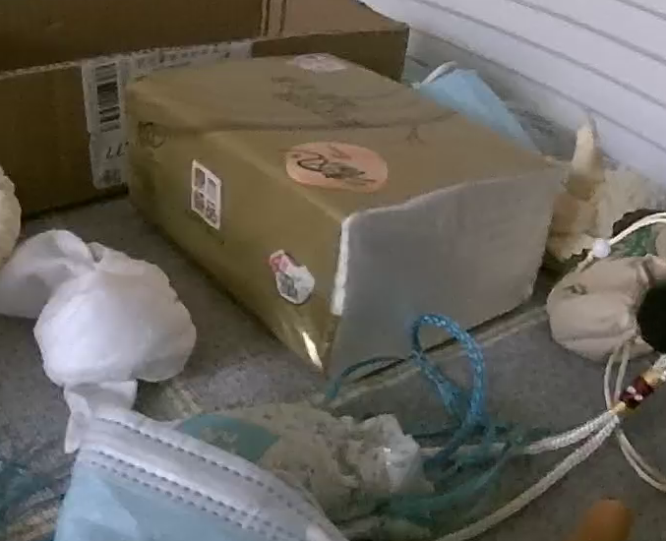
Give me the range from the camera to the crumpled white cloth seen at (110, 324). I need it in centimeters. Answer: Roughly 18.9 cm.
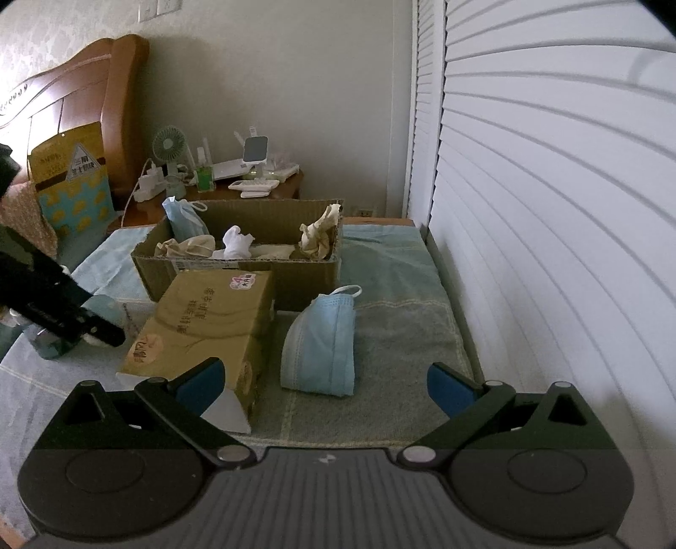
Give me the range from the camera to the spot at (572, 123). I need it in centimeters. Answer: Roughly 11.9 cm.
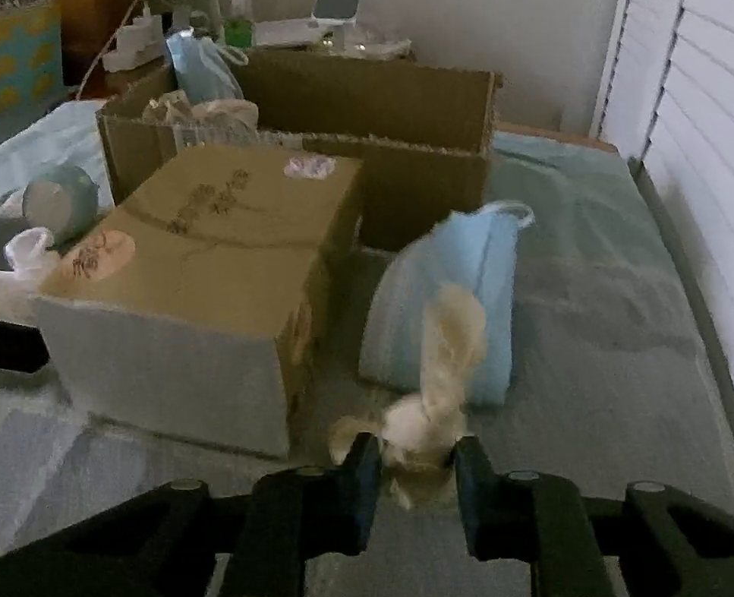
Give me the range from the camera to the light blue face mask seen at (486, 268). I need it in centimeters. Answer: Roughly 22.2 cm.
